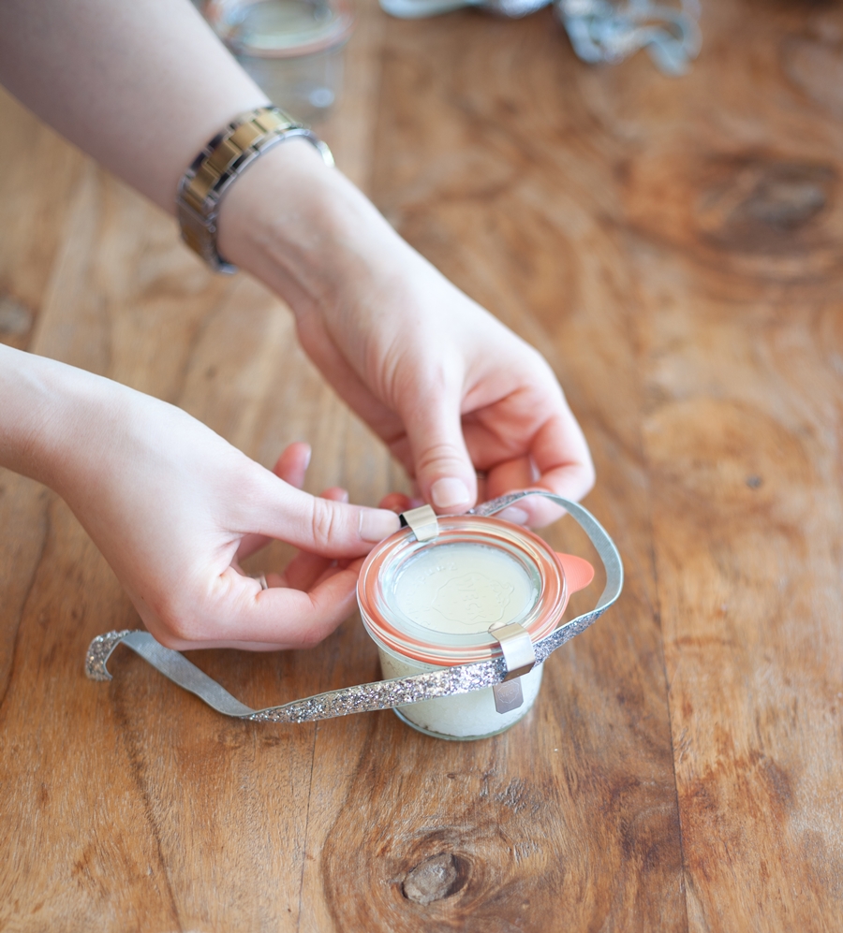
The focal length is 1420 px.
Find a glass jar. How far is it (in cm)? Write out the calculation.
Location: (462, 611)
Endpoints: (396, 712), (522, 529)
Apparent span = √((522 − 396)² + (712 − 529)²) = 222 px
Physical span ≈ 6.9 cm
Distance = focal length × physical span ÷ apparent span = 1420 × 6.9 ÷ 222 = 44.1 cm
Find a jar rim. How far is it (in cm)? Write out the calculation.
Location: (441, 639)
Endpoints: (361, 607), (563, 570)
Apparent span = √((563 − 361)² + (607 − 570)²) = 205 px
Physical span ≈ 6.3 cm
Distance = focal length × physical span ÷ apparent span = 1420 × 6.3 ÷ 205 = 43.6 cm
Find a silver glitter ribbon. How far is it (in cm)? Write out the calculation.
Location: (381, 688)
Endpoints: (89, 677), (617, 594)
Apparent span = √((617 − 89)² + (677 − 594)²) = 534 px
Physical span ≈ 16.4 cm
Distance = focal length × physical span ÷ apparent span = 1420 × 16.4 ÷ 534 = 43.6 cm
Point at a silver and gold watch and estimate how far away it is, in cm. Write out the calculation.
Location: (227, 170)
Endpoints: (182, 238), (279, 109)
Apparent span = √((279 − 182)² + (238 − 109)²) = 161 px
Physical span ≈ 5.9 cm
Distance = focal length × physical span ÷ apparent span = 1420 × 5.9 ÷ 161 = 52.0 cm
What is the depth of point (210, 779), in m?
0.434
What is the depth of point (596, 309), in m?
0.627
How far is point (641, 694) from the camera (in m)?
0.461
